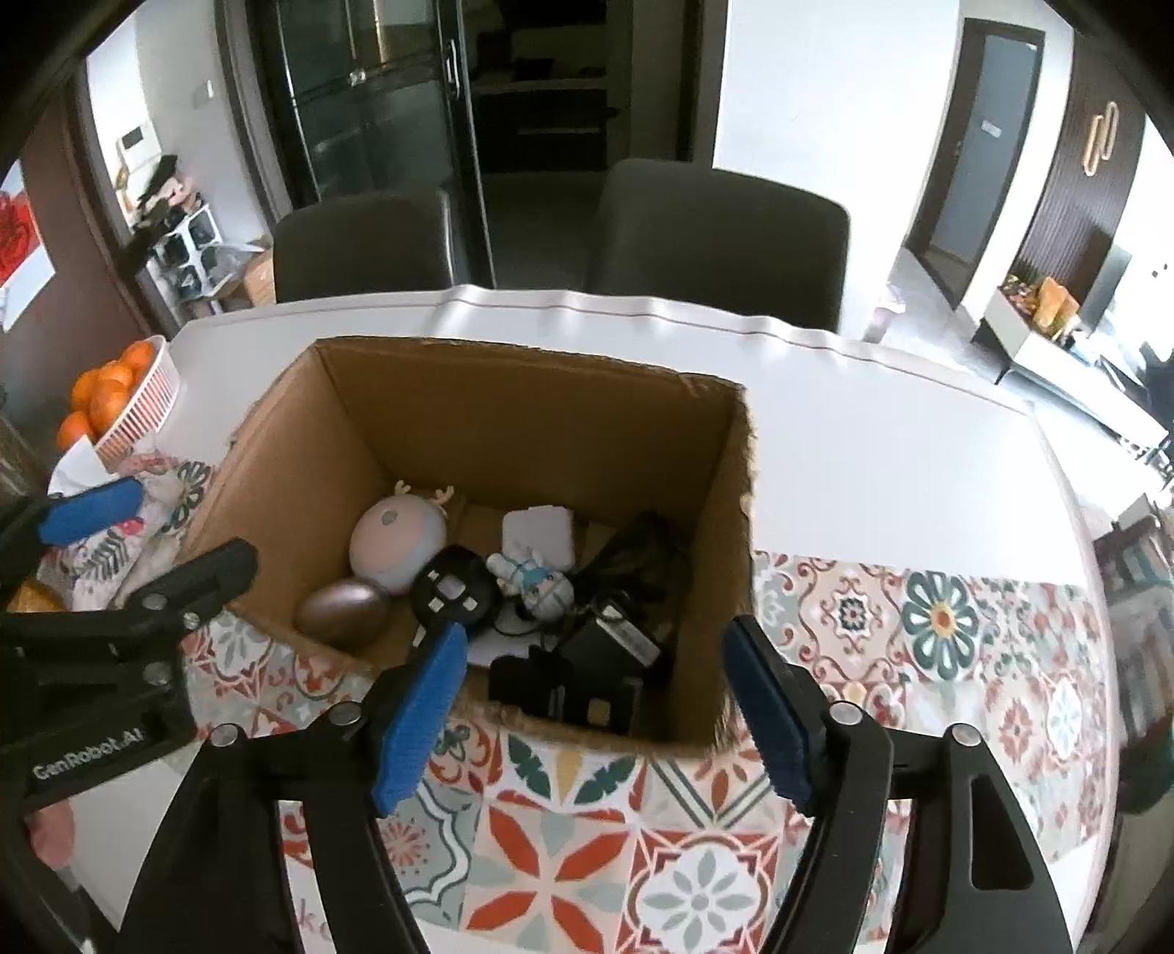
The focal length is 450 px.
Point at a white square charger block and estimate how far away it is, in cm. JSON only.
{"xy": [539, 535], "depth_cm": 27.9}
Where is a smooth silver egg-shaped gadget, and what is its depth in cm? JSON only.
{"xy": [344, 610], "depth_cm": 22.9}
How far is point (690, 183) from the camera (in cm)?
50.7
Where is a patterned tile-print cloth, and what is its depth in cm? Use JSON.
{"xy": [557, 843], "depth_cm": 21.1}
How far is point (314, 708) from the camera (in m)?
0.247
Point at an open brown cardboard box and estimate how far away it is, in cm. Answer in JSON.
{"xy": [513, 410], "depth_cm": 23.0}
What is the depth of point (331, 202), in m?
0.487
